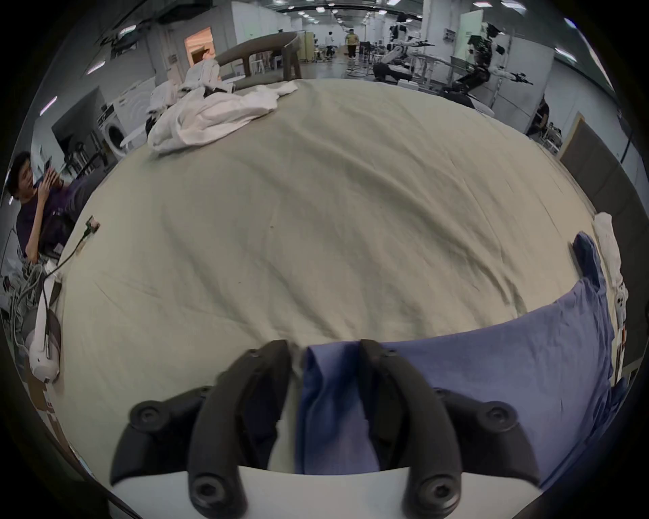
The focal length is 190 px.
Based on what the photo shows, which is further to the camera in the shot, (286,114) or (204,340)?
(286,114)

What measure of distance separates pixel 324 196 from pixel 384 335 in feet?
0.378

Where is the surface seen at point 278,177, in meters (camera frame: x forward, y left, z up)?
(0.169, 0.044, 0.079)

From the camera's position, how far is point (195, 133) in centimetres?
22.2

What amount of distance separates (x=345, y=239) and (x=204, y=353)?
12.3cm

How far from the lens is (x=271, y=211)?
0.484 ft

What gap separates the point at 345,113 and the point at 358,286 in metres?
0.297

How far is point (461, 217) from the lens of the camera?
5.62 inches

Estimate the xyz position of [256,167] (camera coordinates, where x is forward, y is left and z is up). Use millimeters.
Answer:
(180, 72, 98)

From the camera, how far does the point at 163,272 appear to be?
0.408 ft

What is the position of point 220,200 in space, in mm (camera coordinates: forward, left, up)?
(159, 99, 56)

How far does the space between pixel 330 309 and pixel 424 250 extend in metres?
0.079

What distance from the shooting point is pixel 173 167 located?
0.208 meters

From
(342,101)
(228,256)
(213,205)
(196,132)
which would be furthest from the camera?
(342,101)

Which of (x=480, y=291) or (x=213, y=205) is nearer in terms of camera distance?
(x=480, y=291)

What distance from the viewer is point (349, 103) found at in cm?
28.7

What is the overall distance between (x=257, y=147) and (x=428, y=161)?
0.208m

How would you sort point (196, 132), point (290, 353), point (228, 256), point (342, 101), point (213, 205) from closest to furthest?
point (290, 353), point (228, 256), point (213, 205), point (196, 132), point (342, 101)

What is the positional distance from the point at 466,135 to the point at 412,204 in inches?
11.33

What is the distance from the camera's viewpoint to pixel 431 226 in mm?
138

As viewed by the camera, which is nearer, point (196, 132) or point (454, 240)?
point (454, 240)

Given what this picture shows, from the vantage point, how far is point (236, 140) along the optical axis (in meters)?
0.223

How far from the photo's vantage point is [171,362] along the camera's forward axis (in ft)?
0.300
